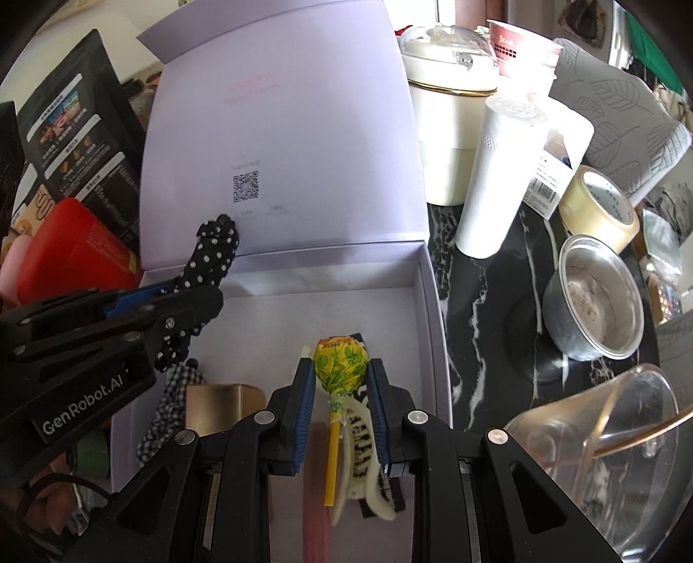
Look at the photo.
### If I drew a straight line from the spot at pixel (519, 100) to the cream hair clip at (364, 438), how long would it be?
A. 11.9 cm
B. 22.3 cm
B

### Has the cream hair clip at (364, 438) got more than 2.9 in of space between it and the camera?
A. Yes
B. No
A

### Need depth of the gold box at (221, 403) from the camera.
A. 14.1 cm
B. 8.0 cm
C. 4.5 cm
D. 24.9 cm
A

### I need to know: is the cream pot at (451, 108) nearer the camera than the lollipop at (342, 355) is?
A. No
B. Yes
A

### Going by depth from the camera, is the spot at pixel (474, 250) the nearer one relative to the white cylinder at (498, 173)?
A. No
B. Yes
A

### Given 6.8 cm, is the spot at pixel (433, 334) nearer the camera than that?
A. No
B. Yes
A

